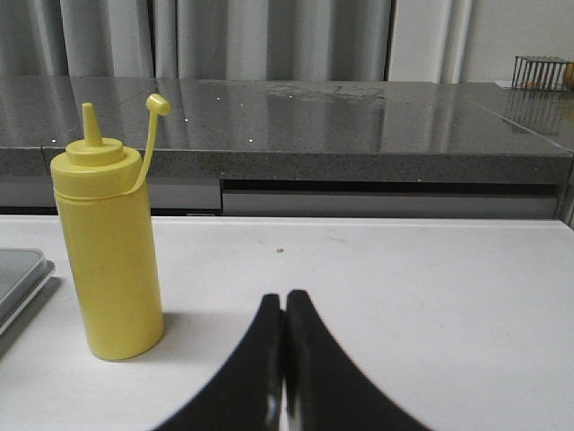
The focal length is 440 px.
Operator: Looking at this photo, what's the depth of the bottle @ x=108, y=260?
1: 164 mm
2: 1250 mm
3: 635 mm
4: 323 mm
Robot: 4
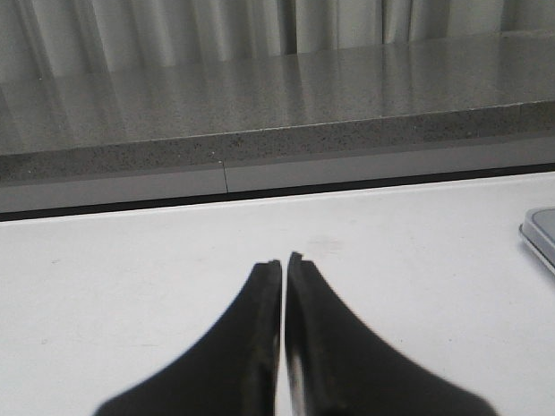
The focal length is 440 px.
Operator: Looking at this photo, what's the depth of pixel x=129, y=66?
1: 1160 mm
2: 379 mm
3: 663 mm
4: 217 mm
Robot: 1
